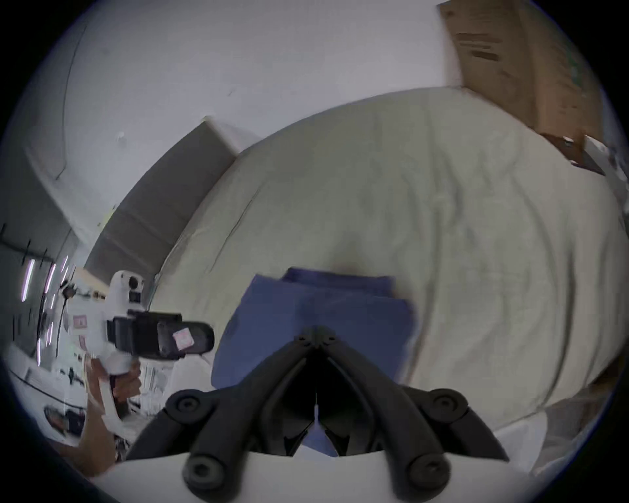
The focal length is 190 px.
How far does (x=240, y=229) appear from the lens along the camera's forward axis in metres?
0.465

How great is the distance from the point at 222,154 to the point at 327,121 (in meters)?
0.736

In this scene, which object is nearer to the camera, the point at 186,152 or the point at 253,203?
the point at 253,203

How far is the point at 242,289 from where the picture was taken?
0.335 metres

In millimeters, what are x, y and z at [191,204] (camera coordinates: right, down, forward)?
(-653, -254, 834)

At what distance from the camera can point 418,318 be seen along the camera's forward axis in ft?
0.591

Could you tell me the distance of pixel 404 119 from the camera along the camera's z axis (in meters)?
0.442

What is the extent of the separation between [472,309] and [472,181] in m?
0.224

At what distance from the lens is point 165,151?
116.3cm

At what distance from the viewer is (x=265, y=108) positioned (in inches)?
34.65

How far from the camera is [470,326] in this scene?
0.145 metres

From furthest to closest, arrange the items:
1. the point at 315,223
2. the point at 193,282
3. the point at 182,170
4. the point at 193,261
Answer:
1. the point at 182,170
2. the point at 193,261
3. the point at 193,282
4. the point at 315,223

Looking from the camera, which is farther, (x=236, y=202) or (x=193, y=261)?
(x=236, y=202)

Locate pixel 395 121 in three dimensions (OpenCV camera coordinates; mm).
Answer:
(252, -406, 453)

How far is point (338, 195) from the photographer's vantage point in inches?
14.20

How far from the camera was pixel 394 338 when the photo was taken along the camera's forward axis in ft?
0.568

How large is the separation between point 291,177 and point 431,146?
373 millimetres

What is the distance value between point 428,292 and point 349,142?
0.470m

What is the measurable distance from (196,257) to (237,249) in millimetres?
216

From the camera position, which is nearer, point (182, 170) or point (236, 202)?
point (236, 202)

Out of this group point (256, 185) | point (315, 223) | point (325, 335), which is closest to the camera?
point (325, 335)

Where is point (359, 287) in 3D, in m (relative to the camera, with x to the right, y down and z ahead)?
(0.057, 0.046, 0.232)

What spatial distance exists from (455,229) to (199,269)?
58.4 centimetres
